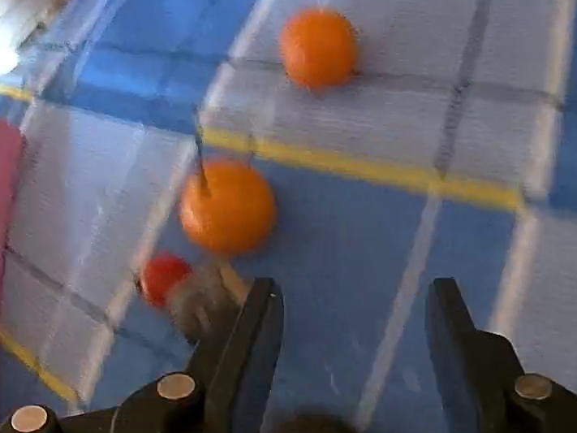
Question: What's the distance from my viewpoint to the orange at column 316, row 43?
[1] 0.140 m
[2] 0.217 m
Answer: 2

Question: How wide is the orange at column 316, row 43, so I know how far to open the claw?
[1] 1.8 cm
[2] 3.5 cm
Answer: 2

